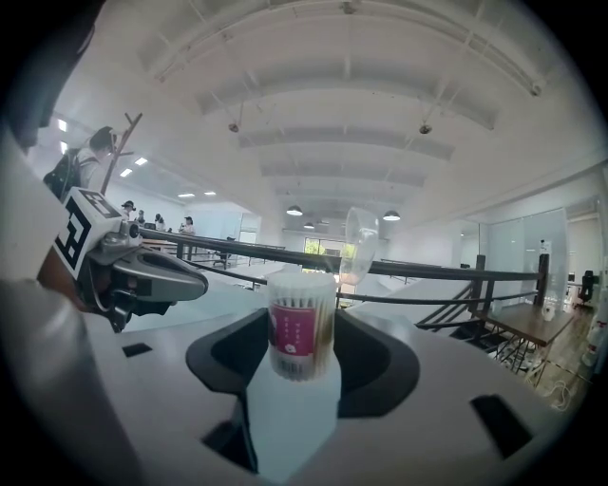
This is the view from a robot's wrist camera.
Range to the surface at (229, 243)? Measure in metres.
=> Roughly 1.026 metres.
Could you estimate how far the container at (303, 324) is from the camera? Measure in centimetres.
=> Roughly 7.8 centimetres.
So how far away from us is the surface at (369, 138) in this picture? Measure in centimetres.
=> Roughly 281.6 centimetres.
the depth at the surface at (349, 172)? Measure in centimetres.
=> Roughly 420.7 centimetres.
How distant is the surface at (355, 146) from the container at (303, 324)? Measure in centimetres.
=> Roughly 418.4 centimetres.
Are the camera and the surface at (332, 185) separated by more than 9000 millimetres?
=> No.
